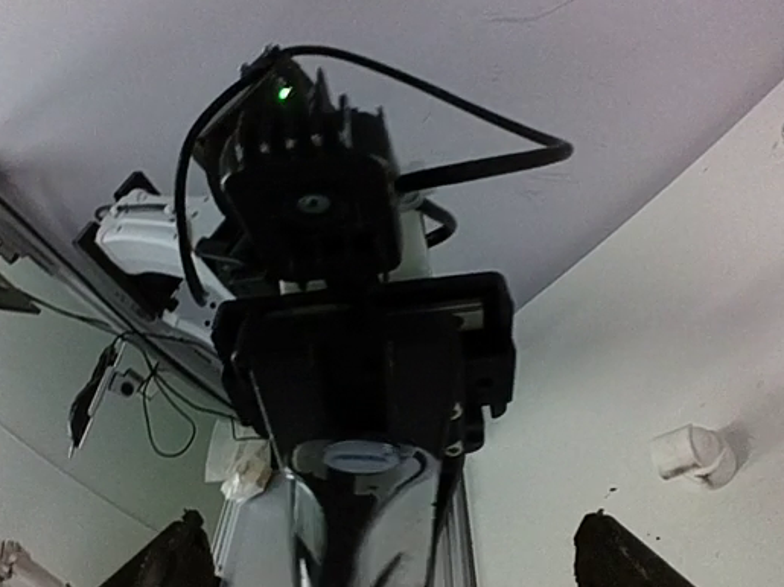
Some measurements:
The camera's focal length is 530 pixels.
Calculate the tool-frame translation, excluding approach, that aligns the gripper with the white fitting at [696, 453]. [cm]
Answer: 20.7 centimetres to the right, 14.9 centimetres down
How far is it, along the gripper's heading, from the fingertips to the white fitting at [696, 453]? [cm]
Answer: 16.0 centimetres
